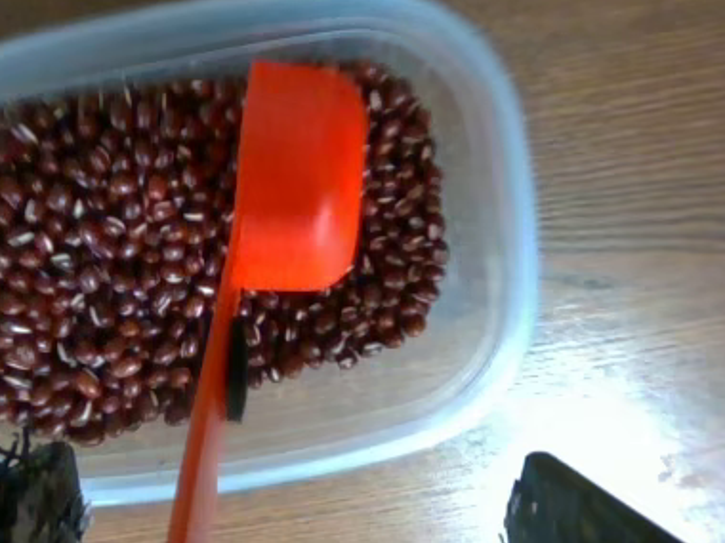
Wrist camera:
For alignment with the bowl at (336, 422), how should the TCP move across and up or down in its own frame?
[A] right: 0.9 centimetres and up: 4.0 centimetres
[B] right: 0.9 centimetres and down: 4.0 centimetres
[B] right: 0.9 centimetres and down: 4.0 centimetres

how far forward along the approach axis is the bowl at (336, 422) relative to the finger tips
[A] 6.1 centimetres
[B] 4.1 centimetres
[A] 6.1 centimetres

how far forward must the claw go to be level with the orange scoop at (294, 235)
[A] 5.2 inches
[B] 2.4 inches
[B] 2.4 inches

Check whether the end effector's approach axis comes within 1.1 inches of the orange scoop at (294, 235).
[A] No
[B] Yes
[B] Yes

